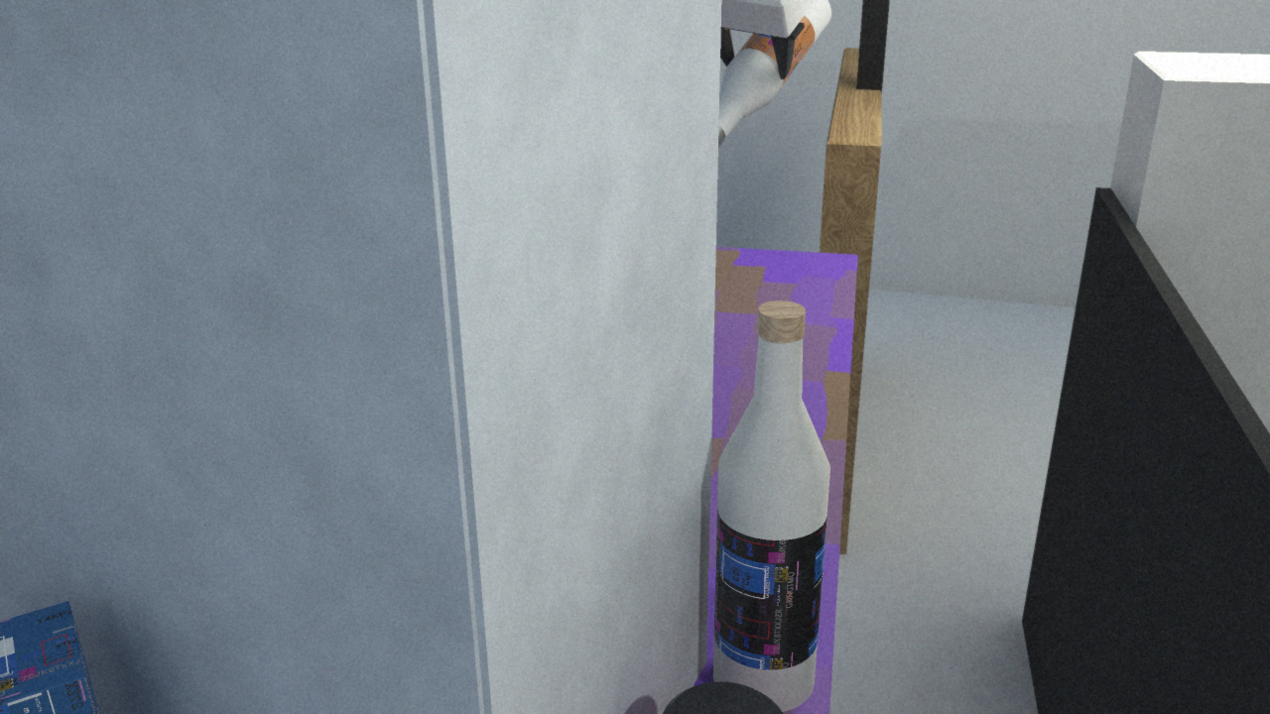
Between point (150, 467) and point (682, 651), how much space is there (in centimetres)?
39.7

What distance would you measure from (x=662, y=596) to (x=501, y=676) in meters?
0.219

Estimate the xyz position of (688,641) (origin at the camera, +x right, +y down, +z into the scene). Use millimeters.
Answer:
(38, 205, 800)

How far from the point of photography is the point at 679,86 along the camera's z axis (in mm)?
609

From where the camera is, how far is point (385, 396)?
464mm

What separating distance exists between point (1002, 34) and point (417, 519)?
111.25 inches

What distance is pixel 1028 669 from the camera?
180.0cm

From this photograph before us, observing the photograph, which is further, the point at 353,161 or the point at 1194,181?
the point at 1194,181

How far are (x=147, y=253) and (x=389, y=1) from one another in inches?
7.11

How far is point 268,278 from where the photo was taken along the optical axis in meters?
0.464

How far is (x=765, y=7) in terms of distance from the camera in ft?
3.588

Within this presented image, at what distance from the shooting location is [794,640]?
0.780m

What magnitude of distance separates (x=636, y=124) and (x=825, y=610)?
19.73 inches

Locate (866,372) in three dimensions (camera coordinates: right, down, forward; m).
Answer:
(0.586, 0.039, 2.805)

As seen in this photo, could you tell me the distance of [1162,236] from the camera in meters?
1.441

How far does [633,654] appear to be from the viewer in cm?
69.4

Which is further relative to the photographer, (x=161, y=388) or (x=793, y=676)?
(x=793, y=676)

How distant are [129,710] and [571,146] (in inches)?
16.76

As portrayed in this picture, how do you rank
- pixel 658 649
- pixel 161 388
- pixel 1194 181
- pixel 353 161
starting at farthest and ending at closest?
1. pixel 1194 181
2. pixel 658 649
3. pixel 161 388
4. pixel 353 161

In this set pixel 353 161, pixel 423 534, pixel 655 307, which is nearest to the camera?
pixel 353 161

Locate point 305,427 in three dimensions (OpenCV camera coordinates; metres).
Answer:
(-0.146, 0.031, 0.491)

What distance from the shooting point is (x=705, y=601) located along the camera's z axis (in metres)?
0.826
